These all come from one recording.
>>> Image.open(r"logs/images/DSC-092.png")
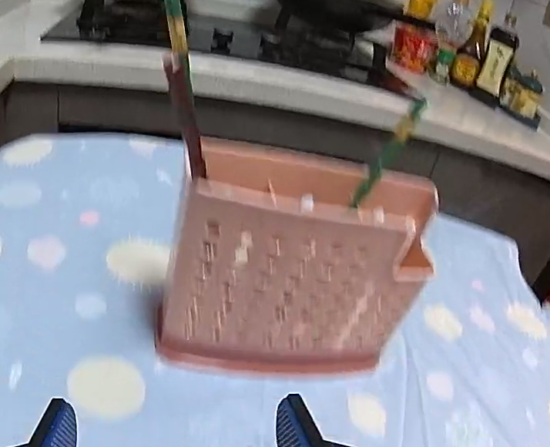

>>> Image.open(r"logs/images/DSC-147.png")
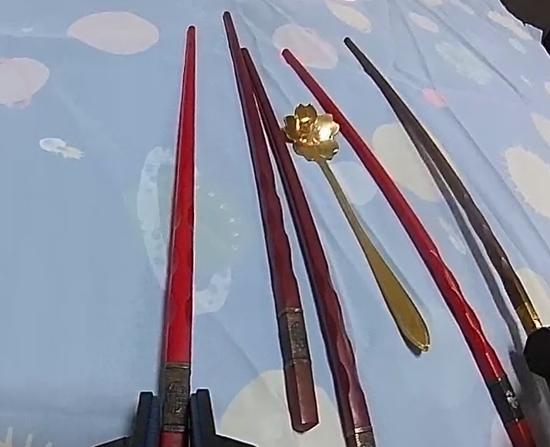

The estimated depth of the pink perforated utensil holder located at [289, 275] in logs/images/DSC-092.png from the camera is 11.6 inches.
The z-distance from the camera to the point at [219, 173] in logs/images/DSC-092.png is 12.3 inches.
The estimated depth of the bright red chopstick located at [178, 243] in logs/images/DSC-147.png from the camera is 6.4 inches.
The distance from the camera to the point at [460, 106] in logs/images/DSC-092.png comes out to 42.0 inches.
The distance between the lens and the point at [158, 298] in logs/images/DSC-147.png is 5.9 inches.
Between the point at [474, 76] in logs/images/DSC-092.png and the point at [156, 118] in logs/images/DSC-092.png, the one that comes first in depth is the point at [156, 118] in logs/images/DSC-092.png.
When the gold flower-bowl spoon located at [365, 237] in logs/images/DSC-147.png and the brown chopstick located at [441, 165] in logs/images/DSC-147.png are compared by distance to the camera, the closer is the gold flower-bowl spoon.
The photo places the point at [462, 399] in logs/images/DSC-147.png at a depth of 6.4 inches.
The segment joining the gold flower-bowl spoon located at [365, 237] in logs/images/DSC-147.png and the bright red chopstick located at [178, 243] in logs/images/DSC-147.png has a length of 3.1 inches.
